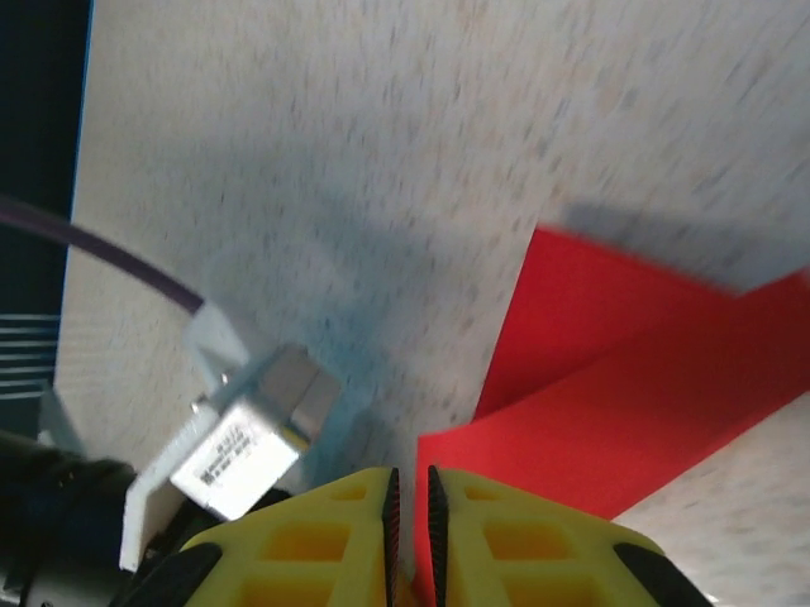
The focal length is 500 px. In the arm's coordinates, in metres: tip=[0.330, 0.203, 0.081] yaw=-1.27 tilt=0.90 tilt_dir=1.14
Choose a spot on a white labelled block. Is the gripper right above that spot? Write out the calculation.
White labelled block: pixel (241, 436)
Where the gripper would land: (559, 447)
Gap right in the image ≈ -0.059 m
Gap up in the image ≈ 0.005 m
Image right, in the arm's axes = (cos(yaw), sin(yaw)) = (cos(-1.27), sin(-1.27)) = (0.296, -0.955)
Image up, in the arm's axes = (-sin(yaw), cos(yaw)) = (0.955, 0.296)
Move = gap right × image right + gap up × image up = -0.059 × (0.296, -0.955) + 0.005 × (0.955, 0.296) = (-0.013, 0.058) m
New position = tip + move = (0.330, 0.203) + (-0.013, 0.058) = (0.317, 0.261) m
Distance to move = √((-0.013)² + 0.058²) = 0.059 m
Lined up (within 0.02 m)? 0.059 ≥ 0.02, so no
